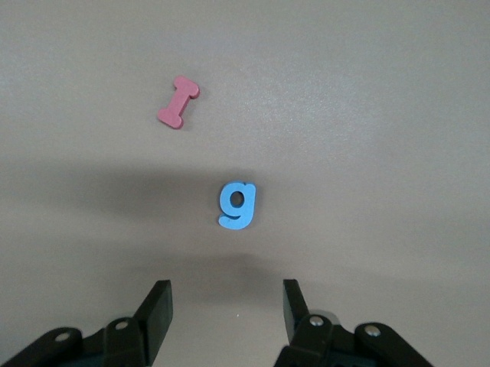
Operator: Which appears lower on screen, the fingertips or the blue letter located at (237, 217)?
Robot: the fingertips
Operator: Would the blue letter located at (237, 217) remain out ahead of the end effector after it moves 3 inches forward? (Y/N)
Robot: N
